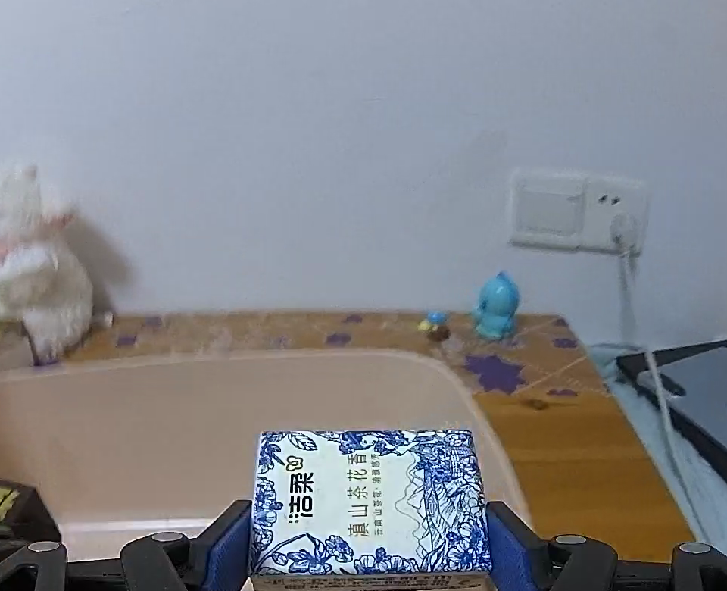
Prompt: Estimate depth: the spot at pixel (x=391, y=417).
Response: 31.7 centimeters

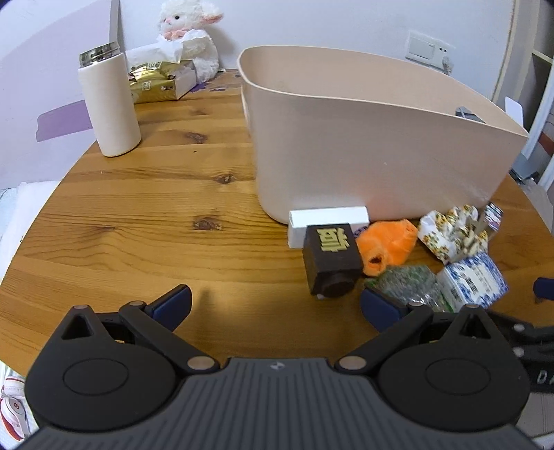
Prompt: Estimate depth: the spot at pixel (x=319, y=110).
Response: 12.9 centimeters

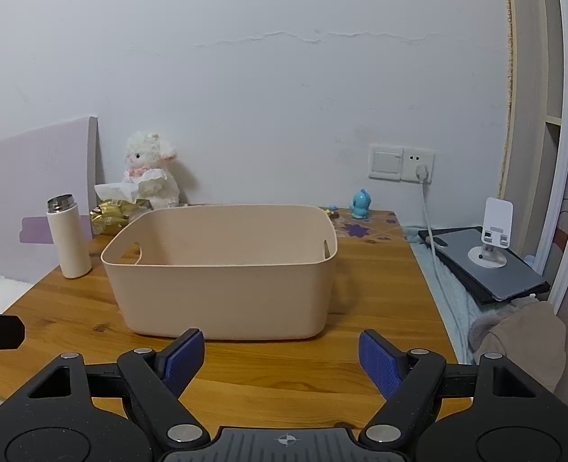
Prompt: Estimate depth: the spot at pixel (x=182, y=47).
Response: 77.3 centimeters

